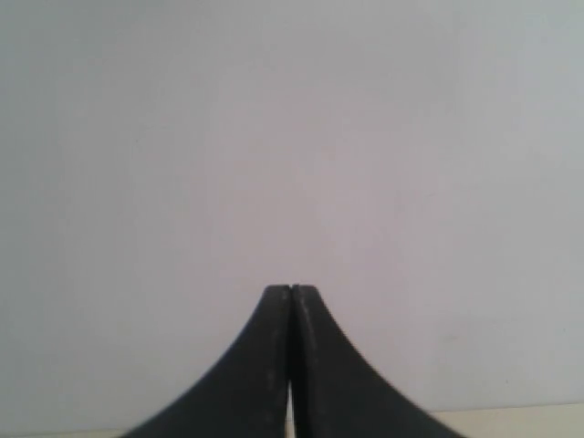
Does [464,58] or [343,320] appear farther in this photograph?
[343,320]

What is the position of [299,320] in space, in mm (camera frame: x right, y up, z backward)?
(2, -26, -97)

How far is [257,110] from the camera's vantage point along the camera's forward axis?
27.00 inches

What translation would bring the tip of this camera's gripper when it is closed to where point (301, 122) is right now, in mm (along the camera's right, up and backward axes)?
(15, 148, -564)

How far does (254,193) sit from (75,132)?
29.6 centimetres

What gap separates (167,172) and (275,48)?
0.254 m

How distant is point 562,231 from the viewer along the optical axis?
0.686 metres

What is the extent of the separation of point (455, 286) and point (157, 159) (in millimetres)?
510

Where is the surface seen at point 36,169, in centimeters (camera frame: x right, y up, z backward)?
(-40.4, 4.7, -72.4)

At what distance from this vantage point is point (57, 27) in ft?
2.233

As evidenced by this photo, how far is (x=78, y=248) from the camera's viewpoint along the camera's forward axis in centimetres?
74.0

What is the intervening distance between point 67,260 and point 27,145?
19.4cm

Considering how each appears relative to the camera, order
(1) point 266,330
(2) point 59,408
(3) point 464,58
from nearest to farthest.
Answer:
(1) point 266,330, (3) point 464,58, (2) point 59,408

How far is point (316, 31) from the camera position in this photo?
66.4 cm

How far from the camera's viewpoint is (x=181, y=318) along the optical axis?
2.432 feet

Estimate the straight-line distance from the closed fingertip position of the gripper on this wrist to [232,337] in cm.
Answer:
65.7

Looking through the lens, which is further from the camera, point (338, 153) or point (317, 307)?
point (338, 153)

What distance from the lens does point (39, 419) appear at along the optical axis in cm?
79.0

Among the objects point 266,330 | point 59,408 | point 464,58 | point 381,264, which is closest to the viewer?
point 266,330

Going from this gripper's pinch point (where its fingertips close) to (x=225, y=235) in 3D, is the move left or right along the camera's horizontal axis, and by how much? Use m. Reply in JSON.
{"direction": "left", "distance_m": 0.105}

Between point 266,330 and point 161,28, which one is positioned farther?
point 161,28

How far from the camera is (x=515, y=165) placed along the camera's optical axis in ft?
2.218

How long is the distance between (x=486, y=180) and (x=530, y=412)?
37.5cm

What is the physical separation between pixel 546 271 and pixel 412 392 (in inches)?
11.21

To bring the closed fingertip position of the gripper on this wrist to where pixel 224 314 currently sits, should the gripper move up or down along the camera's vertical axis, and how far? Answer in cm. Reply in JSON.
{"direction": "down", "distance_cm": 15.7}

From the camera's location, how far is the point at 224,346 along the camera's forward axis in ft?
2.437

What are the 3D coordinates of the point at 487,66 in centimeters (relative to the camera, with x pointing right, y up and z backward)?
(28.6, 19.2, -65.7)
